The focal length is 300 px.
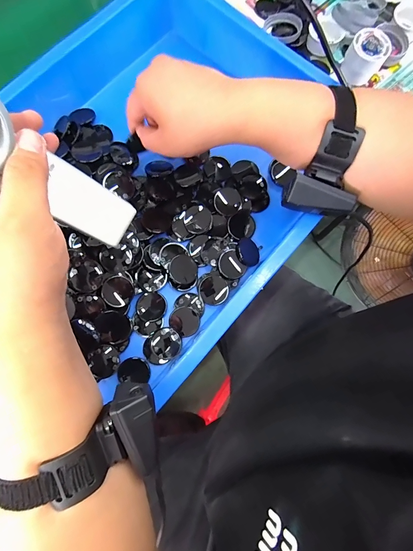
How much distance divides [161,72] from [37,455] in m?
0.331

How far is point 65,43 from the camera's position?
0.382 m

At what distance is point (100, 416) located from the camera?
0.238 m

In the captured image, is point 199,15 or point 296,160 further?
point 199,15

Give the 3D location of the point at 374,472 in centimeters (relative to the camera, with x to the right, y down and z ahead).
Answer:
(11.7, 13.7, 21.1)

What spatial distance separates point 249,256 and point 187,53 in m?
0.345

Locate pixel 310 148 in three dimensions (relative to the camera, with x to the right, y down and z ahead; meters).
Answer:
(0.101, -0.122, 0.294)

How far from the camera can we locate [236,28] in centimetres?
40.3

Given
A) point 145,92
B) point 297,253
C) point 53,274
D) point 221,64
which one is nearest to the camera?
point 53,274

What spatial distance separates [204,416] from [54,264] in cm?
90.4

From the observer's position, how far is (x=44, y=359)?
19.8cm

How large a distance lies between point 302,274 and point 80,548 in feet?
3.688

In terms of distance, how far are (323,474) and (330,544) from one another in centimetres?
4.5

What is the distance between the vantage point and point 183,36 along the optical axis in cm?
46.0

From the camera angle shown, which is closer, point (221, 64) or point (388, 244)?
point (221, 64)

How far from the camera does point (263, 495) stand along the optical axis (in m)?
0.277

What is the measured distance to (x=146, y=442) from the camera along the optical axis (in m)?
0.239

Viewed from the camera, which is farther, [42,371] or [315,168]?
[315,168]

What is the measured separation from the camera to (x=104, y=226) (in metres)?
0.256

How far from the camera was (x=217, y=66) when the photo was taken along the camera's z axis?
0.473 metres

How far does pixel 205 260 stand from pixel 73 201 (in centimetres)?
18.8

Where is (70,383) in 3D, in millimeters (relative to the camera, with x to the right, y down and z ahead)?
(-96, 76, 215)

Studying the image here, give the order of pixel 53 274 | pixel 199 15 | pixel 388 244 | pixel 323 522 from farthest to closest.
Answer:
pixel 388 244 → pixel 199 15 → pixel 323 522 → pixel 53 274
